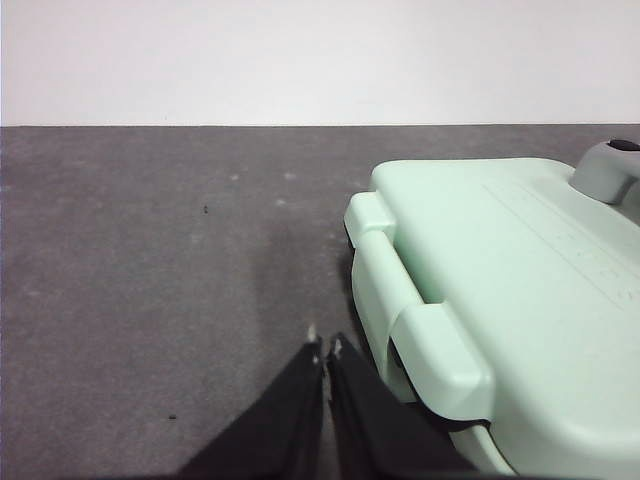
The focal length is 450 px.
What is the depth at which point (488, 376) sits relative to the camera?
0.578 feet

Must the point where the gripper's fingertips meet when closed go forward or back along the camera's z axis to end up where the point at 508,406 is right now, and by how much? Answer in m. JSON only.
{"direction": "forward", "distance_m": 0.035}

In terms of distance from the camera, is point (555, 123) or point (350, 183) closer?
point (350, 183)

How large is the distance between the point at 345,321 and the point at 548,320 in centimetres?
15.2

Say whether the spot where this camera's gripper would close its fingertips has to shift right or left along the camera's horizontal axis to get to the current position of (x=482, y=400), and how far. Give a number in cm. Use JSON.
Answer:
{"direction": "right", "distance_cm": 6.0}

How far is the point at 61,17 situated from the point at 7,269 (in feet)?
1.326

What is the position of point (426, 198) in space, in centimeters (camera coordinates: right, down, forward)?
(6.4, -2.7, 29.4)

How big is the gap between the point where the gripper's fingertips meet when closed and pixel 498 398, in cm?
8.3

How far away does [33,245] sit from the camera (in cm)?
38.1

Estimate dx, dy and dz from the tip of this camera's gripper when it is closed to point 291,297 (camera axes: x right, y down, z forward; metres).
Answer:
(-0.027, 0.016, 0.208)

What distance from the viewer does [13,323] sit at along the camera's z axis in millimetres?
302

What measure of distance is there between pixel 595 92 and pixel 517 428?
2.587 ft

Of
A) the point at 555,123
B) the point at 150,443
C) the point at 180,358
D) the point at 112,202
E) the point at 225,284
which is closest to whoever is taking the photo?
the point at 150,443

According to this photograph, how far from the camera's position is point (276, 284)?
0.354 m

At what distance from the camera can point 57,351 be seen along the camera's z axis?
0.930ft

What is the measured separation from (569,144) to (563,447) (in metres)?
0.636

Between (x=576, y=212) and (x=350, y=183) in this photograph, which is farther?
(x=350, y=183)

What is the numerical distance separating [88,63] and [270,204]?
0.366 metres

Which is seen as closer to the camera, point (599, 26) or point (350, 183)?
point (350, 183)

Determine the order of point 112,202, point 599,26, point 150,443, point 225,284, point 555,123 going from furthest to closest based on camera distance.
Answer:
point 555,123 → point 599,26 → point 112,202 → point 225,284 → point 150,443

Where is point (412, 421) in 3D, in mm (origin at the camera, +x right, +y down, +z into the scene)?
(15, 31, 78)

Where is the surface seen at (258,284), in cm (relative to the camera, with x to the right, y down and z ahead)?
(-5.4, 3.4, 35.3)

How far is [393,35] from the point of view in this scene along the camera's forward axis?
0.675 meters

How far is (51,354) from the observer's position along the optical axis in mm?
281

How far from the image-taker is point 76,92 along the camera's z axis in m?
0.636

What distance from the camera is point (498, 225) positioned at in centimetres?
26.6

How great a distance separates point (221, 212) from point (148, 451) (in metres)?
0.259
